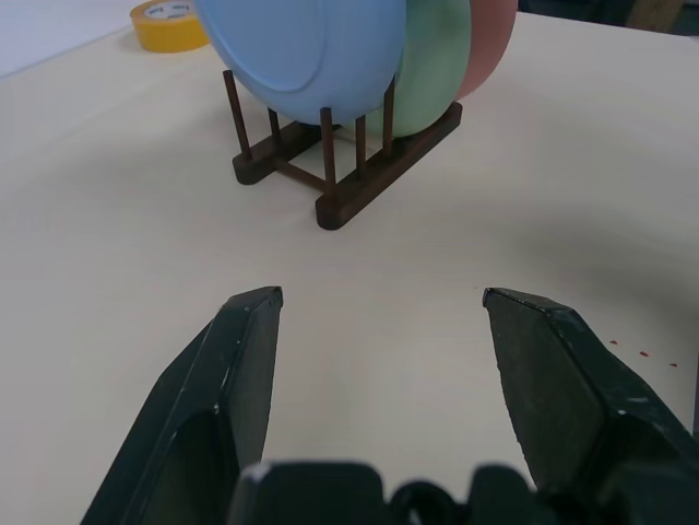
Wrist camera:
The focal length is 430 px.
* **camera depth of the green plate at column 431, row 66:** 30.7 cm
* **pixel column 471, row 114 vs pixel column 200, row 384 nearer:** Pixel column 200, row 384
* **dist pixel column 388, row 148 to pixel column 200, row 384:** 31.0 cm
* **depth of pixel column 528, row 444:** 8.1 cm
